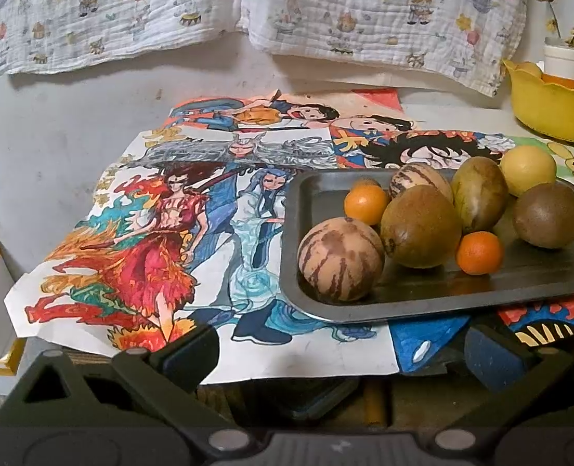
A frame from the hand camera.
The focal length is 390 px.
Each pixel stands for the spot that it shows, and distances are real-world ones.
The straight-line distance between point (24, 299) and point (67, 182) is 58.4 centimeters.
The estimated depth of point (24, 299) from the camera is 20.9 centimeters.
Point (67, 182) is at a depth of 70.0 centimeters.
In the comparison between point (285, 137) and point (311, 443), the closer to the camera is point (311, 443).
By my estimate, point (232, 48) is 57.4 centimeters from the camera.
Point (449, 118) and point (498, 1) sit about 22.5 centimeters from each other.
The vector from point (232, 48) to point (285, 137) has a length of 22.6 centimeters.
